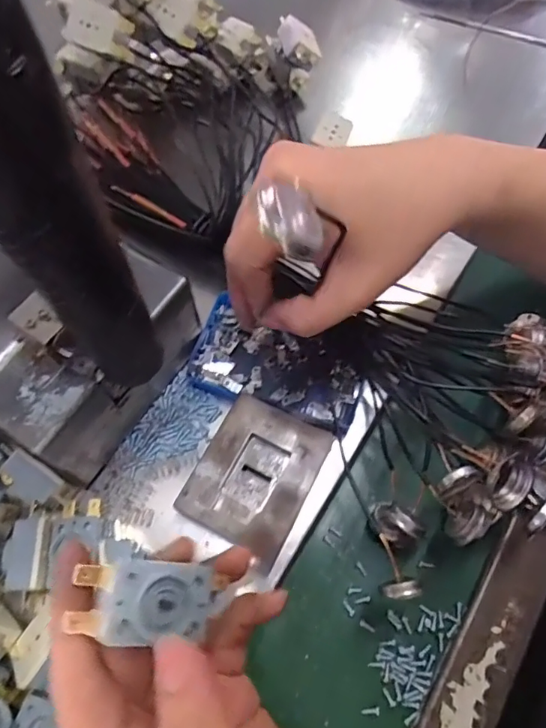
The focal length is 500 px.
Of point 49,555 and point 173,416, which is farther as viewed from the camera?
point 173,416

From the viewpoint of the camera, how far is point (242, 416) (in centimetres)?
30.5

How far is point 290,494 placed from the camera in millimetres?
288

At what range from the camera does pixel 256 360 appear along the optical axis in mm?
343

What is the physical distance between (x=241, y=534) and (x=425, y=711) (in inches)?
5.57

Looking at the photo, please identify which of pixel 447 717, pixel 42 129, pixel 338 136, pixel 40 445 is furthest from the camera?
pixel 338 136

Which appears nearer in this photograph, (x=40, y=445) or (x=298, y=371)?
(x=40, y=445)

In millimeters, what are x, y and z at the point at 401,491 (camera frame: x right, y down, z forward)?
(85, 84, 333)

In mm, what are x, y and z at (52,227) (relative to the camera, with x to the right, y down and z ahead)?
(-66, -41, 151)

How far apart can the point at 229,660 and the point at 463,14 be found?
23.93 inches

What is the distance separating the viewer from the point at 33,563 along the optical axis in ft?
0.893

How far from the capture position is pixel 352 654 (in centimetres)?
29.3

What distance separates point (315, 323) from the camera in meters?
0.257

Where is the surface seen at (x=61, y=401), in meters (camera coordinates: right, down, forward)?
(-0.106, 0.019, 0.253)

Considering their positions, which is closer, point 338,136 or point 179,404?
point 179,404

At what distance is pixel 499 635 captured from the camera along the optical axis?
0.969 ft

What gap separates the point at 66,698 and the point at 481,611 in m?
0.240

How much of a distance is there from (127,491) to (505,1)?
59.5 centimetres

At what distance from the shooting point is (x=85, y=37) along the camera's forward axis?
0.344m

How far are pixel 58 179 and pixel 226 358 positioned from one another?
208mm

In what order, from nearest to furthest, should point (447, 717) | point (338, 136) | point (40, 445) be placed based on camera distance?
point (40, 445), point (447, 717), point (338, 136)

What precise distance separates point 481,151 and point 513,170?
0.072 ft

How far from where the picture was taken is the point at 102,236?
17.5 centimetres
